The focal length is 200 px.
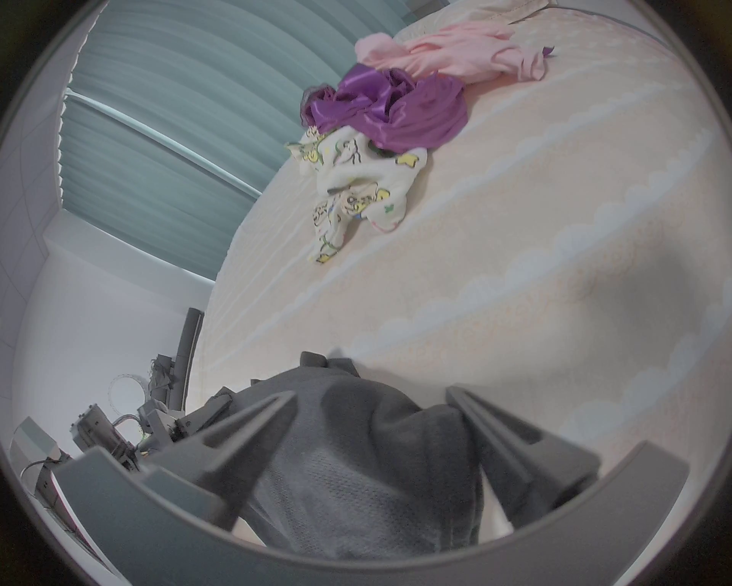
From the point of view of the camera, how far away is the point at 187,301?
1.862m

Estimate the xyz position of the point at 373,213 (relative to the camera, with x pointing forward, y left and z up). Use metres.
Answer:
(0.151, -0.006, 0.064)

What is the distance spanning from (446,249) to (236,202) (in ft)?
6.283

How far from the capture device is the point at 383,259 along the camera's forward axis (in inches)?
6.08

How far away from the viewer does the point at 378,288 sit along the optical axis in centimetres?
14.7

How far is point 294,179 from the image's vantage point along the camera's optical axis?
1.750ft

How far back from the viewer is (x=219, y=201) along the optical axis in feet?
4.518

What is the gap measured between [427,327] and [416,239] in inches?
2.56

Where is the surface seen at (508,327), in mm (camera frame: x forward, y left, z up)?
(82, -69, -16)

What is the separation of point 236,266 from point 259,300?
458 millimetres

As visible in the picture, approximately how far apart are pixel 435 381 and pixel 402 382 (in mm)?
21

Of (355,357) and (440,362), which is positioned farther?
(355,357)

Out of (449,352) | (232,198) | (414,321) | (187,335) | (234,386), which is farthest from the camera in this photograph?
(187,335)

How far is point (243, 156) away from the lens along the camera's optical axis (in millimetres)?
1132

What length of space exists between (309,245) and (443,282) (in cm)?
19.8

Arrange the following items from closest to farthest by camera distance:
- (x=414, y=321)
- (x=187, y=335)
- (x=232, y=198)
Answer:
(x=414, y=321) < (x=232, y=198) < (x=187, y=335)

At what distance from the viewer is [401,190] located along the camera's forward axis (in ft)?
0.452

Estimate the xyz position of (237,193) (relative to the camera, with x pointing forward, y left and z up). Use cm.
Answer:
(136.6, 107.3, 83.4)

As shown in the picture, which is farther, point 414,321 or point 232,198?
point 232,198

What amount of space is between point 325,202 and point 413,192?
0.152 meters

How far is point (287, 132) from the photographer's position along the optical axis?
1.065m

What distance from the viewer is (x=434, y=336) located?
0.347 ft
